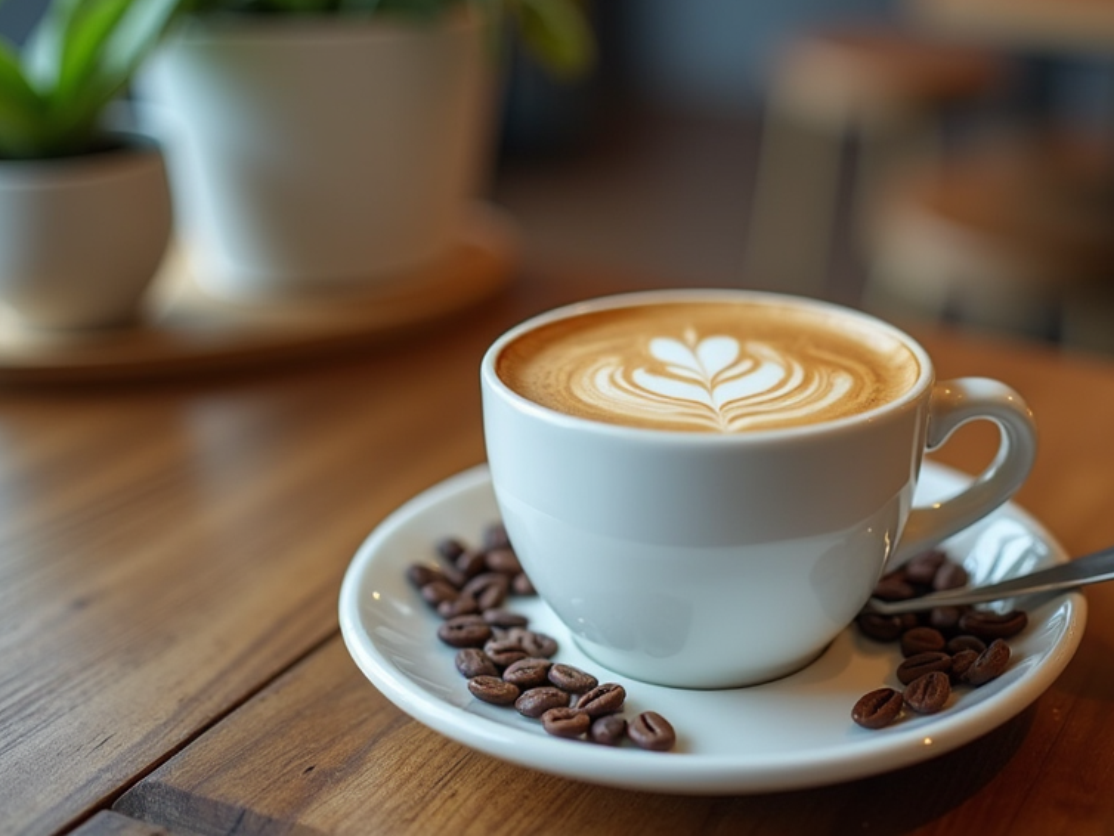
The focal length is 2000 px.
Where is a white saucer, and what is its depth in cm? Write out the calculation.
Location: (702, 723)
Endpoints: (350, 650), (1046, 687)
Size in pixels = √((1046 - 350)² + (687 - 650)²) = 697 px
Real size ≈ 14.7 cm
Distance from the camera = focal length × real size / size in pixels = 2000 × 14.7 / 697 = 42.2 cm
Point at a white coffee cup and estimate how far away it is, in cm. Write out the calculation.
Location: (726, 494)
Endpoints: (504, 517), (1034, 454)
Size in pixels = √((1034 - 504)² + (517 - 454)²) = 534 px
Real size ≈ 11.2 cm
Distance from the camera = focal length × real size / size in pixels = 2000 × 11.2 / 534 = 41.9 cm
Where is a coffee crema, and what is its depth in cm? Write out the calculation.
Location: (708, 367)
Endpoints: (497, 364), (919, 367)
Size in pixels = √((919 - 497)² + (367 - 364)²) = 422 px
Real size ≈ 9.6 cm
Distance from the camera = focal length × real size / size in pixels = 2000 × 9.6 / 422 = 45.5 cm
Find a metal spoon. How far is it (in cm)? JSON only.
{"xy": [1076, 569], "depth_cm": 45.7}
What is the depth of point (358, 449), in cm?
57.2
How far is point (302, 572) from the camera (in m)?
0.50
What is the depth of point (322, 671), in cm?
45.3
